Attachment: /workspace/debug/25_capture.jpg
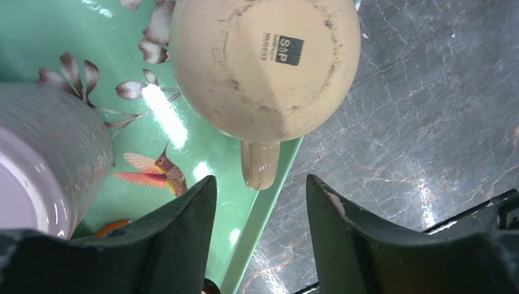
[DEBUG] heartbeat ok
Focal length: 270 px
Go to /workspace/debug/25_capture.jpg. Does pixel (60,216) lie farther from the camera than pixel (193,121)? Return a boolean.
false
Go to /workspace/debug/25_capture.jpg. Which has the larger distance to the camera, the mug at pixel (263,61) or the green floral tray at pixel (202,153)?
the green floral tray
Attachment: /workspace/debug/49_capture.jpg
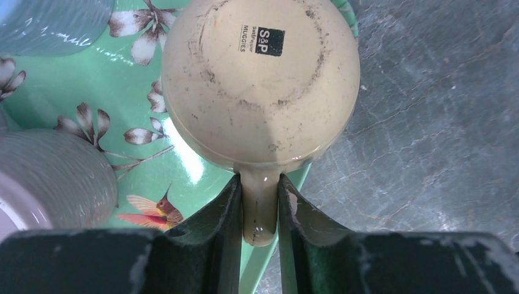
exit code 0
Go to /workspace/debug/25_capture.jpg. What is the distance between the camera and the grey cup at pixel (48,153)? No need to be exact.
12cm
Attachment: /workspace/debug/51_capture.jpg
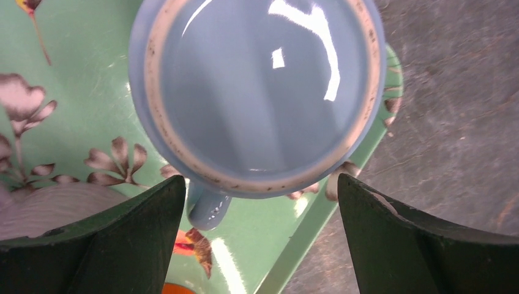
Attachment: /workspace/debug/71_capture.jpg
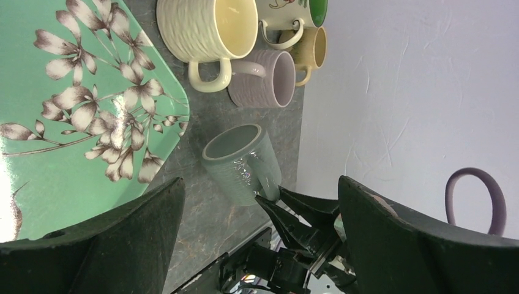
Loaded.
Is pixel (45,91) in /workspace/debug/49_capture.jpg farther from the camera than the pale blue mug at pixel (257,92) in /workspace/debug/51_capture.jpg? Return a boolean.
true
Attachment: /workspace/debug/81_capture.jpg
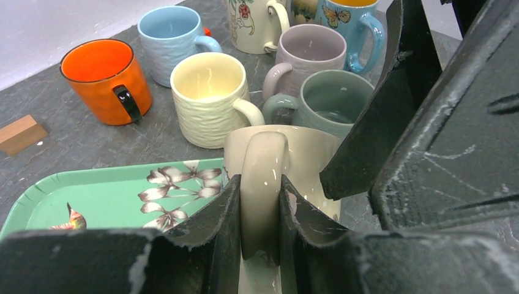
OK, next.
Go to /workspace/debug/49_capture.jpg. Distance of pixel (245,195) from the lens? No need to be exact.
13cm
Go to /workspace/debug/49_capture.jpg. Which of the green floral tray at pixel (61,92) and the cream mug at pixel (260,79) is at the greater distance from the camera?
the green floral tray
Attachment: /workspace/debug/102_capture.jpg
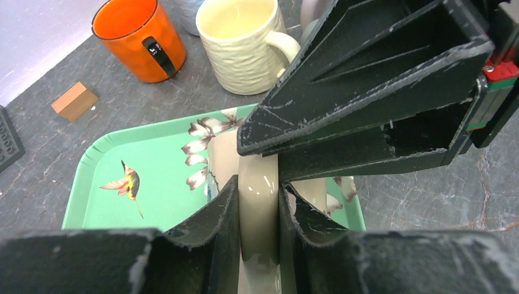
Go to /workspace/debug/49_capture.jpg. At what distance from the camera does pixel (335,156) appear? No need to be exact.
22cm
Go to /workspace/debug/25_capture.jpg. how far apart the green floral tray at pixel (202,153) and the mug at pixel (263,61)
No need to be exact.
12cm
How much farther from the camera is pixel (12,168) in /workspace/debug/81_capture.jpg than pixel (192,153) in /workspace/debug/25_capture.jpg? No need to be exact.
12cm
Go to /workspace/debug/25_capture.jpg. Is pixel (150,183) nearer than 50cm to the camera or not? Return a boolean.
true
